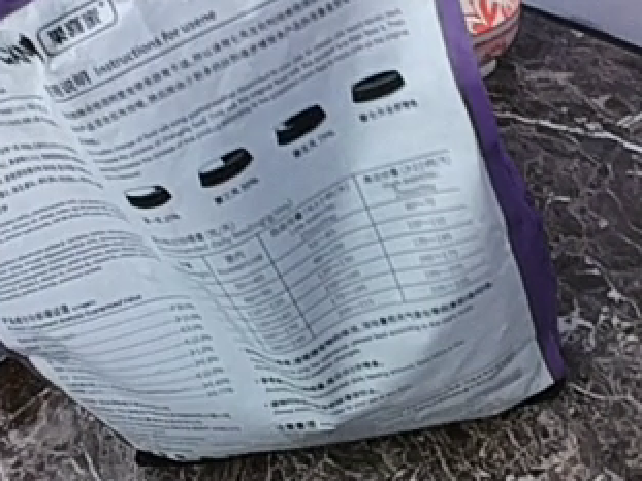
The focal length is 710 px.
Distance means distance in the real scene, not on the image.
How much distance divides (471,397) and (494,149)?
0.130m

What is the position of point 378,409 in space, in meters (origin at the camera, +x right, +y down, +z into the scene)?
(0.026, 0.076, 0.312)

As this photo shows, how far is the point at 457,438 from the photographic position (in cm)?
34.2

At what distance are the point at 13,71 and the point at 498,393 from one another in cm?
25.1

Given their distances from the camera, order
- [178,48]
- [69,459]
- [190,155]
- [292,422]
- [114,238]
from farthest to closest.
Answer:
[69,459] → [292,422] → [114,238] → [190,155] → [178,48]

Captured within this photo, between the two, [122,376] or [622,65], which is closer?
[122,376]

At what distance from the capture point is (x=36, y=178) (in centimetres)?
24.2

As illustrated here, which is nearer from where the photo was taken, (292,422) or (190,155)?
(190,155)

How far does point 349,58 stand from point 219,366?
0.140m

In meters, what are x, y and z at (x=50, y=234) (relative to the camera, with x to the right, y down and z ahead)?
(-0.103, -0.004, 0.257)

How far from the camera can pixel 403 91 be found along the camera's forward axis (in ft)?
0.773

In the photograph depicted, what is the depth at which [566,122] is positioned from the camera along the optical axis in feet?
1.648

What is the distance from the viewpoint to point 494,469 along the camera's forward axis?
0.321 metres

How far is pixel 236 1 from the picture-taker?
0.675 ft

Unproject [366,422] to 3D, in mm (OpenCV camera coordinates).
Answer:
(21, 84, 321)

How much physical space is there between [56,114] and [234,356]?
0.404 feet

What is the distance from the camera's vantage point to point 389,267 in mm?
270

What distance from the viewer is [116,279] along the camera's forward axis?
0.270 m

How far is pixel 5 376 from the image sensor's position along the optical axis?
526 mm

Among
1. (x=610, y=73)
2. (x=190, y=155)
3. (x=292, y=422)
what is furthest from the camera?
(x=610, y=73)

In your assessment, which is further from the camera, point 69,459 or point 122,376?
point 69,459

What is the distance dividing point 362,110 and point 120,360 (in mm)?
149
